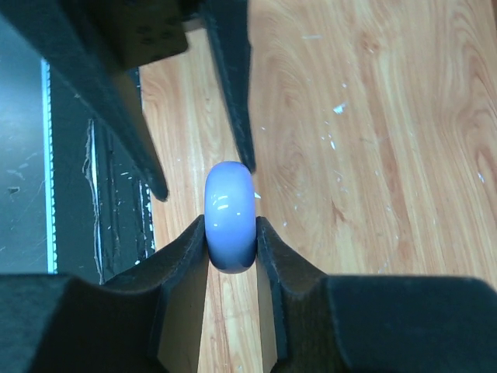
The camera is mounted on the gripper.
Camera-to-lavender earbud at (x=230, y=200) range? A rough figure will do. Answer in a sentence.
The distance from the camera to the lavender earbud at (x=230, y=200) comes out to 5 inches.
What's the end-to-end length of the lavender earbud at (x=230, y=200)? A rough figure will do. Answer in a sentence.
The length of the lavender earbud at (x=230, y=200) is about 2 inches.
